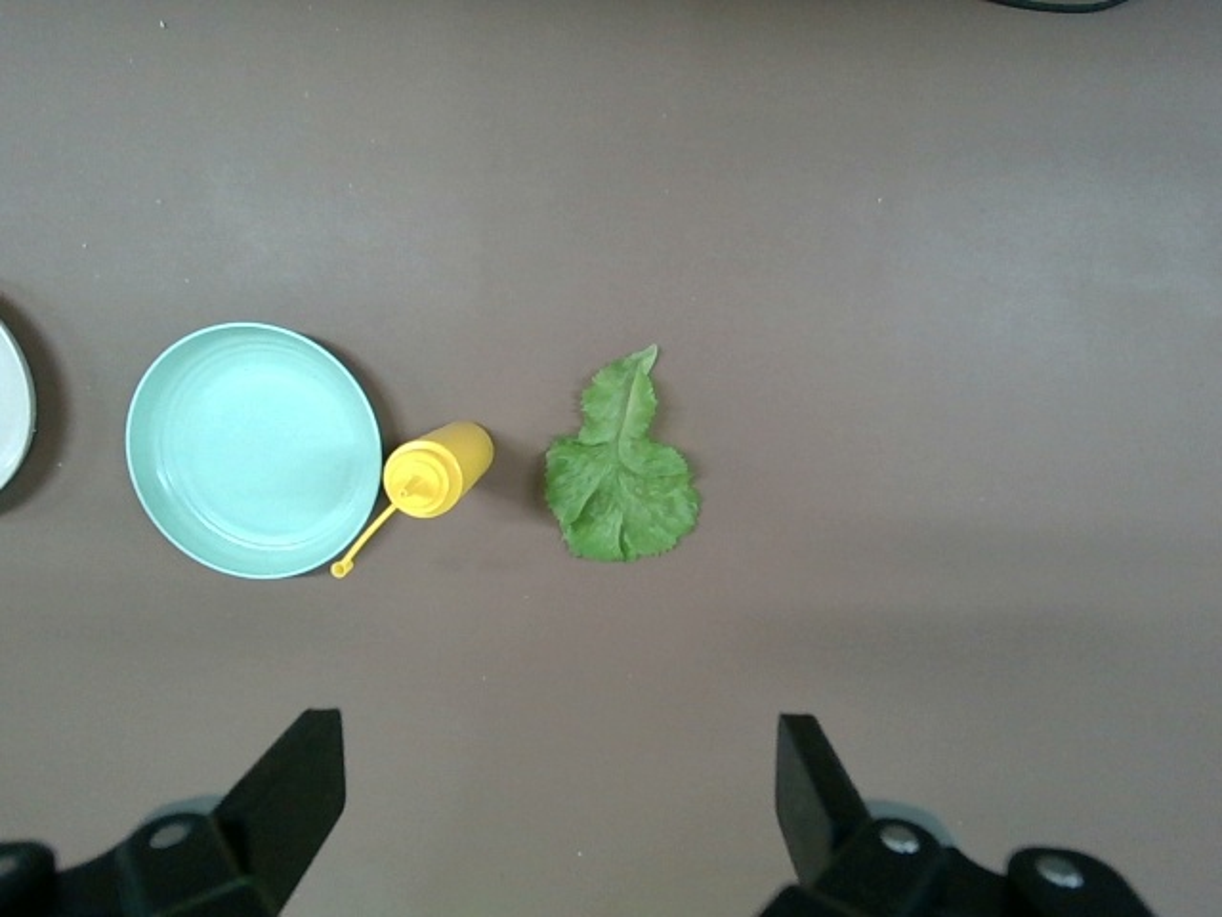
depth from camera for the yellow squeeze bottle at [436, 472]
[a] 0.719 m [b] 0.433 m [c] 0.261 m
[b] 0.433 m
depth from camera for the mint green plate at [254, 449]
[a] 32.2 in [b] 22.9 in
[b] 22.9 in
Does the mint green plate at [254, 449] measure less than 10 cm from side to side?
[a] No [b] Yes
[a] No
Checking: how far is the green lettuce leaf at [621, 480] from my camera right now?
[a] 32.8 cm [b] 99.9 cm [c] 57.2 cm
[c] 57.2 cm
